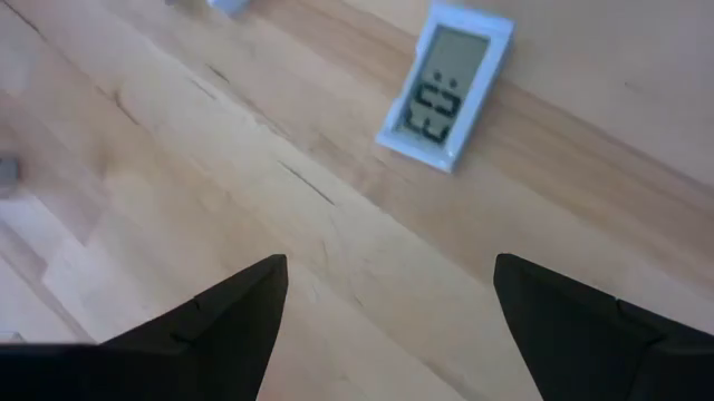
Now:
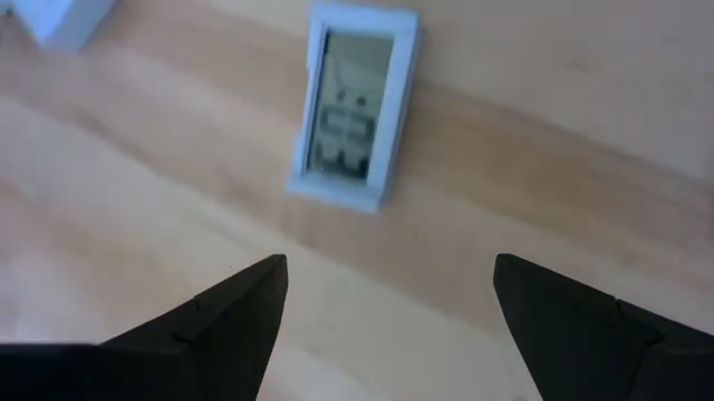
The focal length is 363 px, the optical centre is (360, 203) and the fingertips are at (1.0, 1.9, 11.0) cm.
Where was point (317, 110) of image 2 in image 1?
[415, 85]
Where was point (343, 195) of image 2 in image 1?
[422, 153]
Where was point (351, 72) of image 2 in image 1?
[450, 61]
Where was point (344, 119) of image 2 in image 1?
[436, 95]
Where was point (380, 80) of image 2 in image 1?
[471, 70]
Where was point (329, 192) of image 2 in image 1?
[411, 148]
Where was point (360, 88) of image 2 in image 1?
[455, 74]
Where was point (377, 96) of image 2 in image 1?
[467, 82]
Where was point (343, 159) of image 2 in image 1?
[427, 126]
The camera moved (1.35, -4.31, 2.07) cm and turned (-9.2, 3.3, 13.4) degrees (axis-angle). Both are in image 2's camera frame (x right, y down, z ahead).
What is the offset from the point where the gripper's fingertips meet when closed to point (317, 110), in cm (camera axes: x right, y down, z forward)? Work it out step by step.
In image 1: (415, 85)
Lens distortion: small
Without the rotation = (415, 85) rotated by (9.2, -3.3, -13.4) degrees = (359, 10)
Disparity in y = 10 - 110 = -100 px
Pixels from centre = 10 - 203 = -193 px
Depth = (focal length * move down - pixels from centre * move ahead) / disparity = (363 * (-4.31) - (-193) * 2.07) / (-100) = (-1564.53 - (-399.51)) / (-100) = -1165.02 / (-100) = 11.7 cm
Right of the camera = (x - centre x) * depth / focal length = (317 - 360) * 11.7 / 363 = -1.4 cm
Down from the camera = (y - centre y) * depth / focal length = (110 - 203) * 11.7 / 363 = -3.0 cm
Offset = (right, down, depth) - fingertips = (-1.4, -3.0, 11.7) - (1.0, 1.9, 11.0) = (-2.4, -4.9, 0.7) cm
Would the fingertips close on that exact spot? no
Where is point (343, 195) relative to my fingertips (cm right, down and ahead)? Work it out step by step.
In image 1: (422, 153)
Lens distortion: small
Without the rotation = (422, 153) rotated by (9.2, -3.3, -13.4) degrees = (382, 82)
Disparity in y = 82 - 195 = -113 px
Pixels from centre = 82 - 203 = -121 px
Depth = (focal length * move down - pixels from centre * move ahead) / disparity = (363 * (-4.31) - (-121) * 2.07) / (-113) = (-1564.53 - (-250.47)) / (-113) = -1314.06 / (-113) = 11.6 cm
Right of the camera = (x - centre x) * depth / focal length = (343 - 360) * 11.6 / 363 = -0.5 cm
Down from the camera = (y - centre y) * depth / focal length = (195 - 203) * 11.6 / 363 = -0.3 cm
Offset = (right, down, depth) - fingertips = (-0.5, -0.3, 11.6) - (1.0, 1.9, 11.0) = (-1.5, -2.2, 0.6) cm
Would the fingertips close on that exact spot? no
